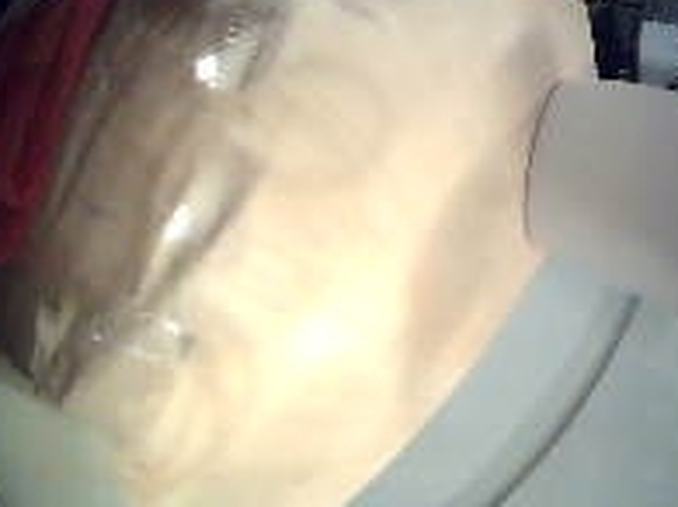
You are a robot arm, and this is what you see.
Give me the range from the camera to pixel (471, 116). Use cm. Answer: 11.3 centimeters.
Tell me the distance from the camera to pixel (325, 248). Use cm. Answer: 10.6 centimeters.
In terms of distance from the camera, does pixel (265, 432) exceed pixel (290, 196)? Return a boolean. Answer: True
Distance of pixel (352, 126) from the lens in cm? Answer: 9.1 centimeters.
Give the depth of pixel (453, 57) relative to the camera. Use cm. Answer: 9.5 centimeters.
